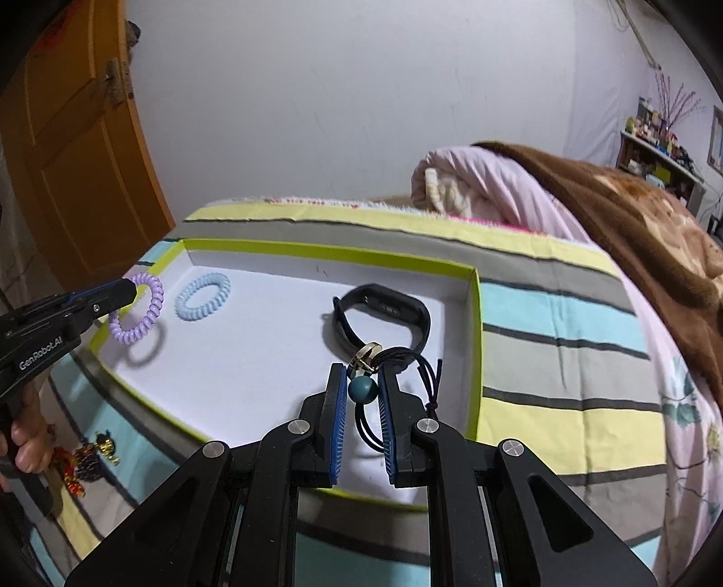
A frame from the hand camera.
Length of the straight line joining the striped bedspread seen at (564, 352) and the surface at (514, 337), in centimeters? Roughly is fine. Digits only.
4
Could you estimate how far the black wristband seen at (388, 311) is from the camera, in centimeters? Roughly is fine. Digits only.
19
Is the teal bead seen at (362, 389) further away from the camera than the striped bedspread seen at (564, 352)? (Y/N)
N
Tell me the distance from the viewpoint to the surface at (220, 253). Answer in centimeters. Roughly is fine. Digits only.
24
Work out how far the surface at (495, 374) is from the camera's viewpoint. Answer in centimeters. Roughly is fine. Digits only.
16
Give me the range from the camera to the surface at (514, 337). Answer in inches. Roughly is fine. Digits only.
7
